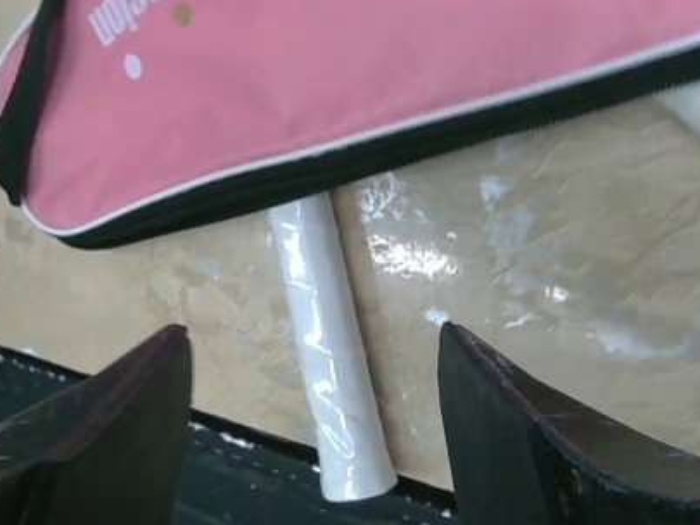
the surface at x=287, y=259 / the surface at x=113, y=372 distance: 157mm
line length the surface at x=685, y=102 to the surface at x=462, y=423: 130mm
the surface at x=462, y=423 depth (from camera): 125mm
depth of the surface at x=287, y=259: 265mm
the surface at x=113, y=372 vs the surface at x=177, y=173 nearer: The surface at x=113, y=372
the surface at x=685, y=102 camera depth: 199mm
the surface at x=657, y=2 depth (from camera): 181mm
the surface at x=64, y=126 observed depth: 299mm
